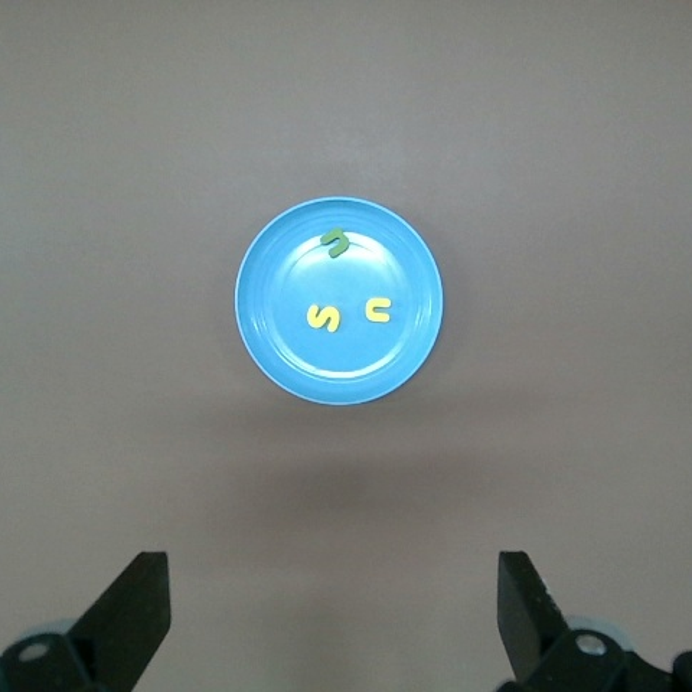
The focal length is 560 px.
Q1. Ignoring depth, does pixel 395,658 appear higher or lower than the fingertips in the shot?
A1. lower

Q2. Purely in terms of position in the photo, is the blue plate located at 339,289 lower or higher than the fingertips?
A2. higher

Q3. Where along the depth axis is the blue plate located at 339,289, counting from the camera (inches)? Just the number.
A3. 21.6

